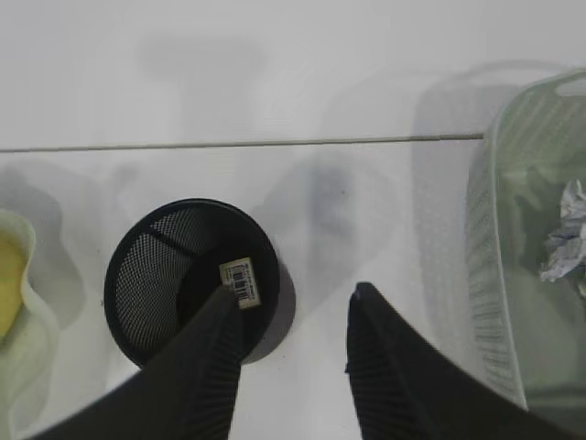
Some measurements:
point [226, 369] z-depth: 98 millimetres
Euclidean distance point [476, 112] to point [293, 159]: 137 millimetres
the eraser seen at [240, 280] range from camera: 296 millimetres
the eraser seen at [240, 280] to point [146, 84] dist: 179 millimetres
point [234, 58] z-depth: 360 millimetres
point [220, 41] depth from viewpoint: 365 millimetres
